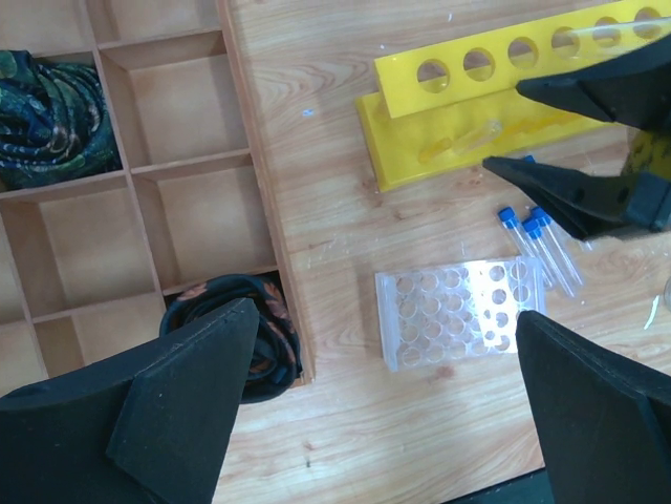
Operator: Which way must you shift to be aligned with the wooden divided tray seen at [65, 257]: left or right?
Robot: left
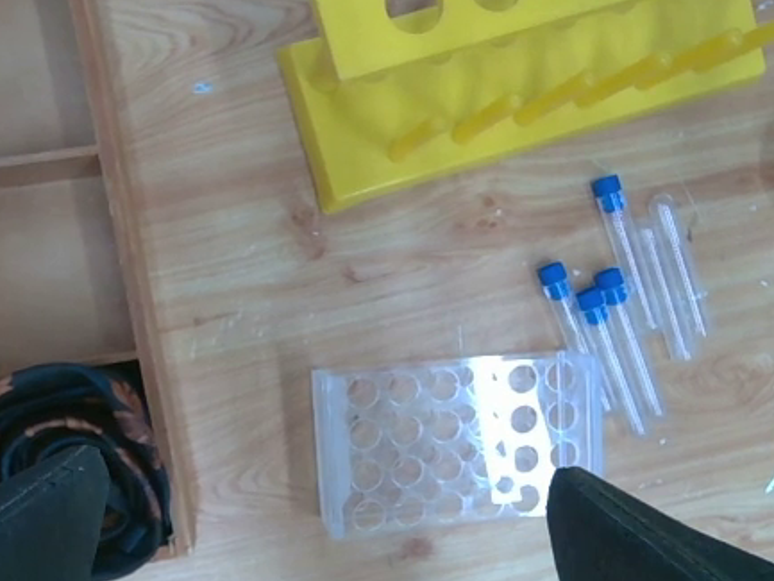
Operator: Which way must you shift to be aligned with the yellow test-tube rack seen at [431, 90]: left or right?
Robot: right
